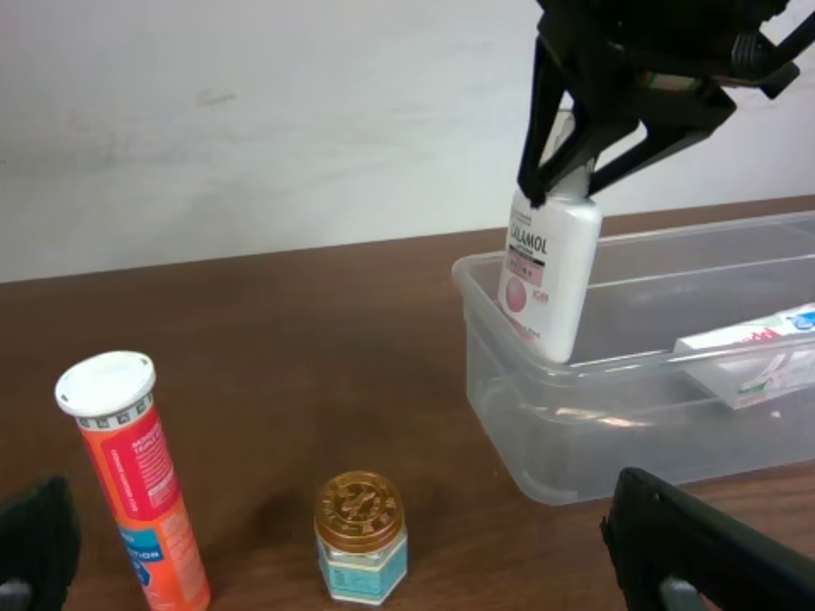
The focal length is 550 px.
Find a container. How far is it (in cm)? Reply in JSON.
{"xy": [608, 413], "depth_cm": 26.0}
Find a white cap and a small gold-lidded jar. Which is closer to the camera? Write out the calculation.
White cap: at (106, 382), depth ≈ 19.7 cm
Small gold-lidded jar: at (359, 503), depth ≈ 24.6 cm
Comparison: 19.7 < 24.6
Closer to the camera: white cap
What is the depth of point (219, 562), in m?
0.28
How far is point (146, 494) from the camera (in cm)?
21.2
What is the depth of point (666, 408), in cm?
26.2
